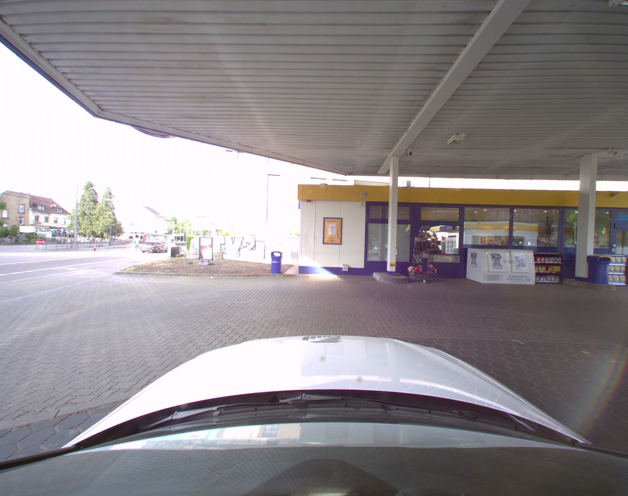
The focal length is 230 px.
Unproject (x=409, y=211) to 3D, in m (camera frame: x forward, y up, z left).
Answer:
(9.33, 1.37, -3.60)

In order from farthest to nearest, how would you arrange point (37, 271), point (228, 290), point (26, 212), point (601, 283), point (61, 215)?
point (61, 215)
point (26, 212)
point (37, 271)
point (601, 283)
point (228, 290)

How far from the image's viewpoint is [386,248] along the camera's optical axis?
936cm

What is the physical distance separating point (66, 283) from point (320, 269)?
385 inches

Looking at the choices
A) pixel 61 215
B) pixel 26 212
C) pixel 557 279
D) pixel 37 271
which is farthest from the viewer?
pixel 61 215

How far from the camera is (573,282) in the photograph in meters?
8.21

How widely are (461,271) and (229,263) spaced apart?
1271 cm

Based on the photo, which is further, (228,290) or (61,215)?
(61,215)

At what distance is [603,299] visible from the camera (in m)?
6.37

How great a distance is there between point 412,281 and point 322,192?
4.68m

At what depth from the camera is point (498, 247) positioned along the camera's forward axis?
30.1 ft

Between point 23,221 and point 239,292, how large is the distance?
91853mm

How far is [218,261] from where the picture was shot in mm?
16362

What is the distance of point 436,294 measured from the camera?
21.8 ft

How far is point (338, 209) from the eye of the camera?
9.35 metres

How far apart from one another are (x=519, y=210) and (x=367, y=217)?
673cm

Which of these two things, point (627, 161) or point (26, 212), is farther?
point (26, 212)

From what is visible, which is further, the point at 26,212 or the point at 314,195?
the point at 26,212

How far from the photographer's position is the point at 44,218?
6521 centimetres

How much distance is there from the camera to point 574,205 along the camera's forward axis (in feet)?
29.3

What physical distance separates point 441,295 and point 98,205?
84712 millimetres

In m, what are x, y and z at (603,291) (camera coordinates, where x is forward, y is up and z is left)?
(7.31, -1.39, -8.88)

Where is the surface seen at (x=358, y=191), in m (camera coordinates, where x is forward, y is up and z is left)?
(9.24, 2.14, -1.59)
